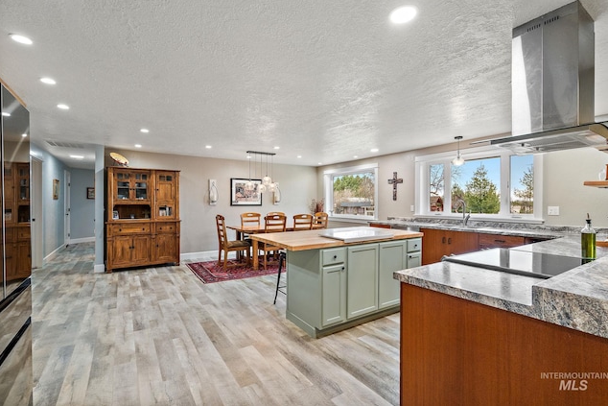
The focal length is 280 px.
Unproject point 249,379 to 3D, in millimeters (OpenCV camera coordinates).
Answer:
(-397, 1292, 2044)

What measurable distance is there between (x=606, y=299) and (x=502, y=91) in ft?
8.11

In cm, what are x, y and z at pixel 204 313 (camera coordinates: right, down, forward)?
(-115, 127, 322)

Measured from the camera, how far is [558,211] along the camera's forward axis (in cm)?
370

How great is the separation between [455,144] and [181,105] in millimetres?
4340

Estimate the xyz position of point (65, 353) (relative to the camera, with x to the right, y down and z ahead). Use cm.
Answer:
(-202, 127, 236)

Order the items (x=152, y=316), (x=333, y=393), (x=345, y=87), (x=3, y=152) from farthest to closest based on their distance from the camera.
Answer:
(x=152, y=316) > (x=345, y=87) > (x=333, y=393) > (x=3, y=152)

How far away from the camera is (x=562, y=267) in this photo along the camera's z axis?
150 centimetres

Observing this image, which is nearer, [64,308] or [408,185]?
[64,308]

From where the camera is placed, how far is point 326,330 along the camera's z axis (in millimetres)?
2735

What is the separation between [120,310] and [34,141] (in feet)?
12.1

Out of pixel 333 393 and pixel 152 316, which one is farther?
pixel 152 316

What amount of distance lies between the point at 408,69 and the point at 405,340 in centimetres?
195

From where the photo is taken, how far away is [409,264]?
134 inches

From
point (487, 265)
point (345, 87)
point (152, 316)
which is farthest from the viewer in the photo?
point (152, 316)

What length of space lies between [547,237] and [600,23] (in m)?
2.63

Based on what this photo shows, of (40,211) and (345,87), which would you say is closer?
(345,87)

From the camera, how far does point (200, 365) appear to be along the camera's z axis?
2.21 meters

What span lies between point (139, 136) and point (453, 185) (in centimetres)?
542

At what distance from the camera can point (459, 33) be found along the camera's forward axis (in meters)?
1.73

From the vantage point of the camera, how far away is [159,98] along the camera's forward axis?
2.82 m

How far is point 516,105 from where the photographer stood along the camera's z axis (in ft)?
5.61

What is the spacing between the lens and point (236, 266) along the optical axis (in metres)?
5.46
